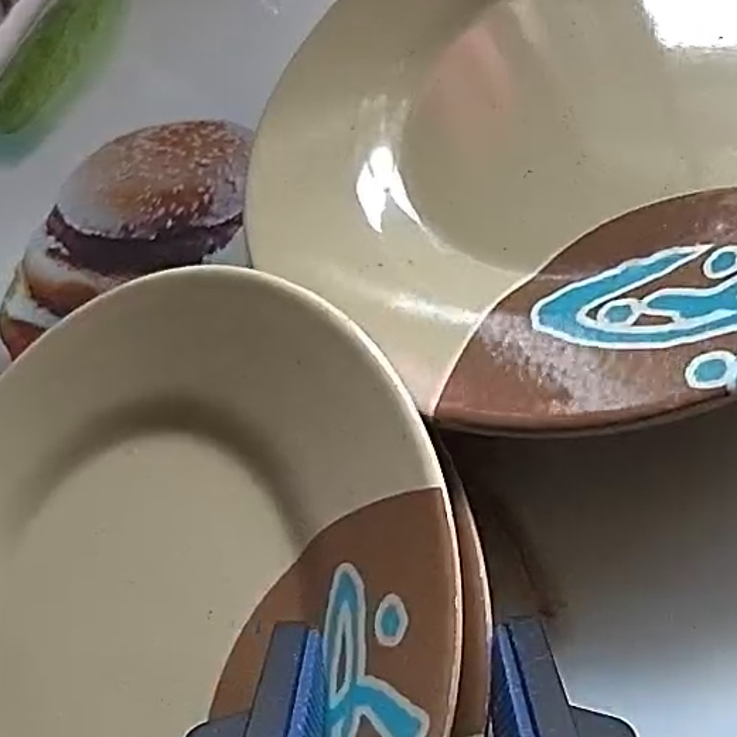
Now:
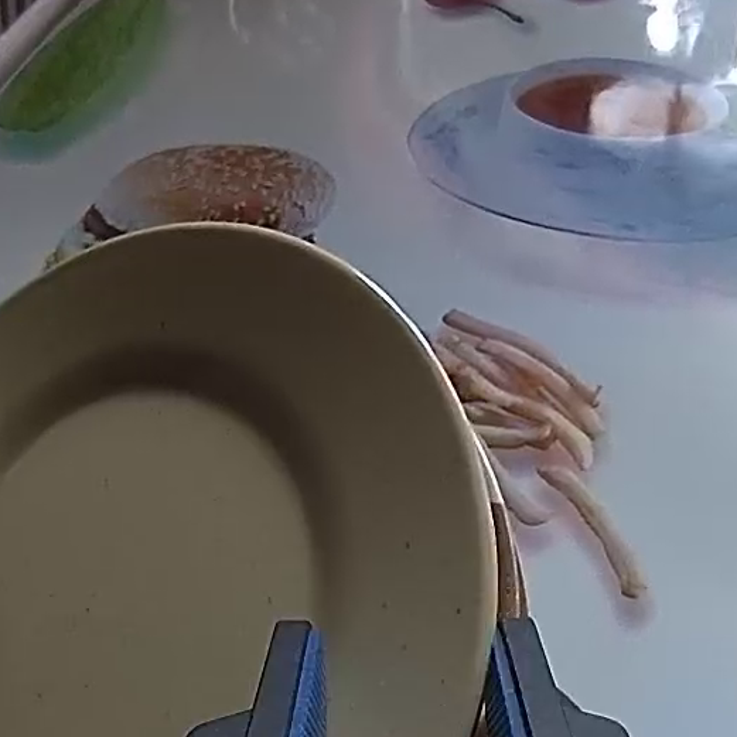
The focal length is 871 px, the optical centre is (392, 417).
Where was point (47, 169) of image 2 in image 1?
[21, 171]
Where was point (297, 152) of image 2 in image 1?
[234, 122]
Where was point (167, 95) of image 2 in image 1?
[123, 78]
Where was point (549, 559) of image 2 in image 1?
hidden
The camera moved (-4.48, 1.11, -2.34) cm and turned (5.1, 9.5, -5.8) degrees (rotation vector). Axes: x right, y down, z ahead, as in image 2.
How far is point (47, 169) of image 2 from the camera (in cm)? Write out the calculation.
Same point in image 1: (21, 171)
Lens distortion: too large to triangulate
Depth by eye ≈ 28.3 cm
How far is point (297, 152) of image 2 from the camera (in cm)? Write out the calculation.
Same point in image 1: (234, 122)
Lens distortion: too large to triangulate
Depth by eye ≈ 24.4 cm
